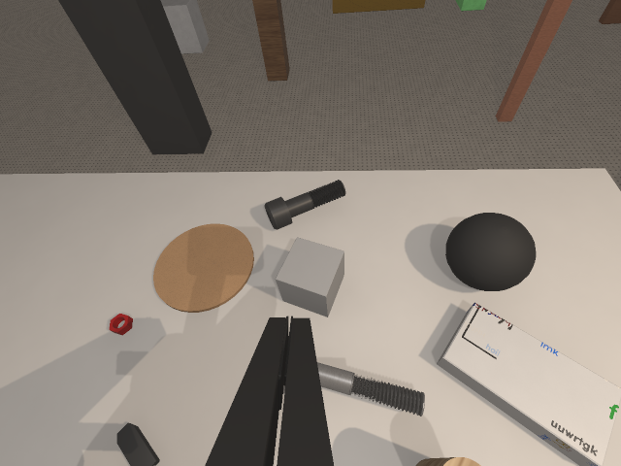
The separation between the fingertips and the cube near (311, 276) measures thirteen centimetres.
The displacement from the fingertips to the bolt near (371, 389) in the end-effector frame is five centimetres right, nine centimetres down and seven centimetres forward.
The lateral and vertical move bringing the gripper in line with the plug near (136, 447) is twelve centimetres left and fourteen centimetres down.
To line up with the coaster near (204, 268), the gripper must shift left.
